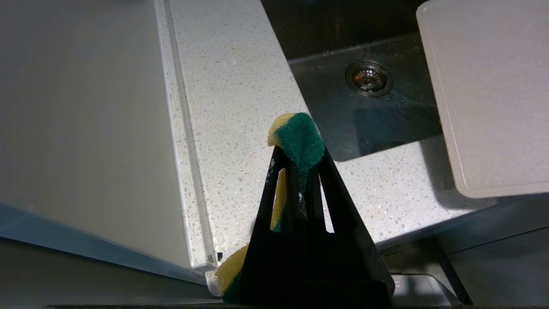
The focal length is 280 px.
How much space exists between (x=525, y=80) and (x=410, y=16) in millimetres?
526

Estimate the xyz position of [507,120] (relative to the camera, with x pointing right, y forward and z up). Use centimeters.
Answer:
(23.1, 27.3, 3.7)

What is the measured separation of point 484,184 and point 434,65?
14.3 cm

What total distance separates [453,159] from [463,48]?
0.427 feet

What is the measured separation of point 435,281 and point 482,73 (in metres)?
0.77

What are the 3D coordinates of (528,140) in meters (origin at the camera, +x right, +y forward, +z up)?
(0.240, 0.261, 0.016)

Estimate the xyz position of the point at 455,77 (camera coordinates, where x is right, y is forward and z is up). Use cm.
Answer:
(19.9, 30.4, 8.9)

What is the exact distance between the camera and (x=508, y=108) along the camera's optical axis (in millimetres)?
276

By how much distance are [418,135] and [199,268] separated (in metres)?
0.55

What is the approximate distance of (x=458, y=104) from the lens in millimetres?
296

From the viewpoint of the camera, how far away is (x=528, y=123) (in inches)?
10.43

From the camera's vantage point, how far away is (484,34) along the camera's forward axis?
0.30m

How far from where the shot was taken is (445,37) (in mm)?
320

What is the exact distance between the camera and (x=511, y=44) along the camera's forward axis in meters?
0.29

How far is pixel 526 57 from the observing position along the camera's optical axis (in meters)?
0.28

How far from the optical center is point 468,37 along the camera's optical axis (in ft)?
1.02

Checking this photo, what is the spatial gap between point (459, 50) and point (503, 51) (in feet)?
0.13

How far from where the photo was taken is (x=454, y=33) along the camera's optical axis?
317 mm
